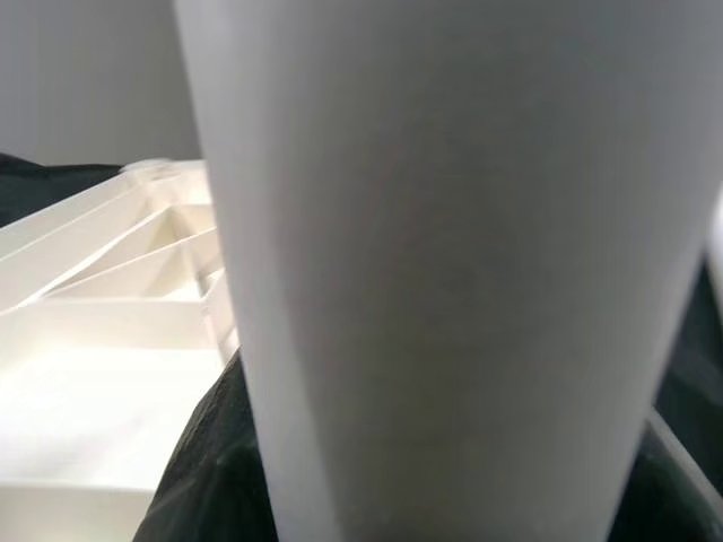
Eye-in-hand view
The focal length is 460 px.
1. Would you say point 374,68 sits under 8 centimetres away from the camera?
yes
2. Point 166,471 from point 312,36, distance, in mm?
54 millimetres
